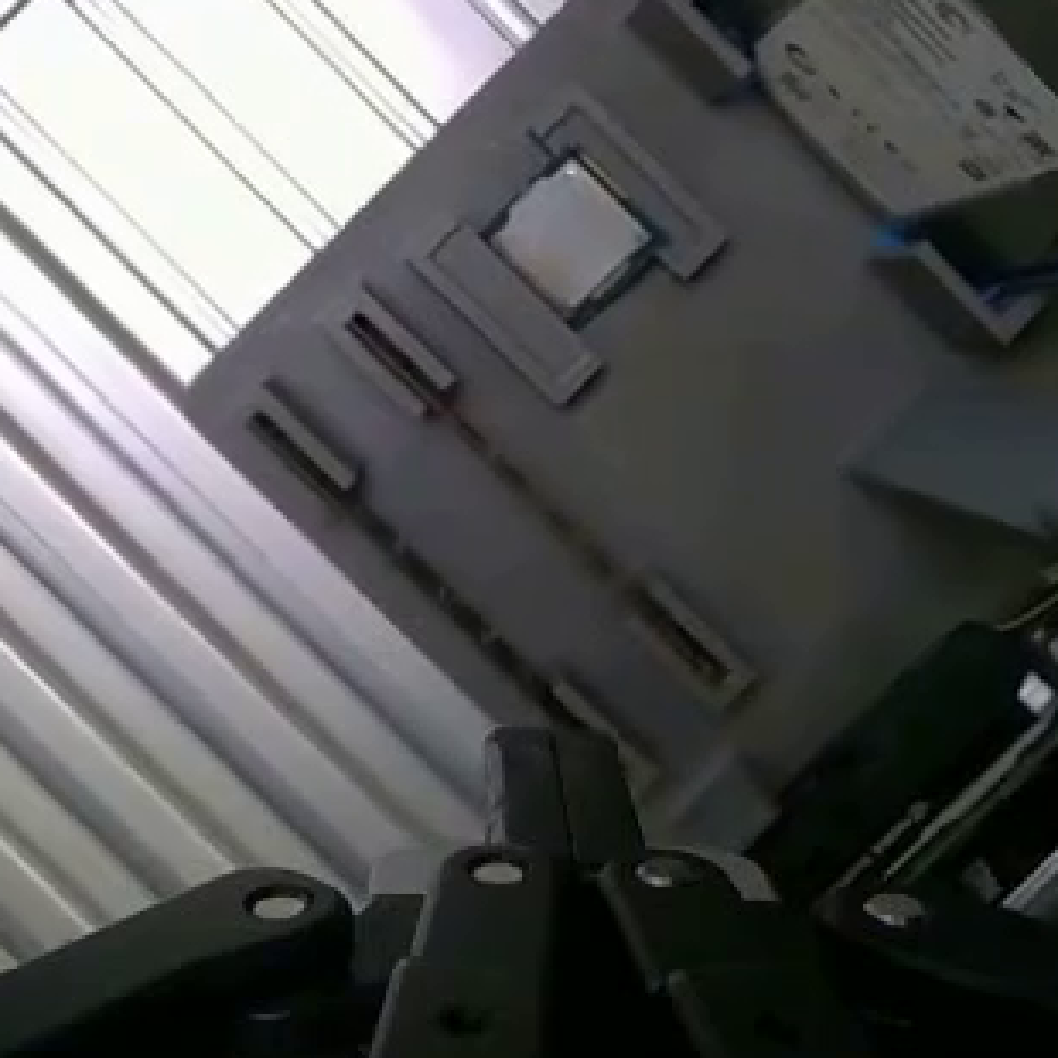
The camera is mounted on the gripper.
1. Does moving the small square chip @ (558, 237) leftward, as the camera sees it, eat into the gap between it and the ram? Return JSON.
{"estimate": "no"}
2. If this photo were mirrored horizontally, which would appear on the left, the small square chip @ (558, 237) or the ram? Return JSON.
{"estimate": "the ram"}
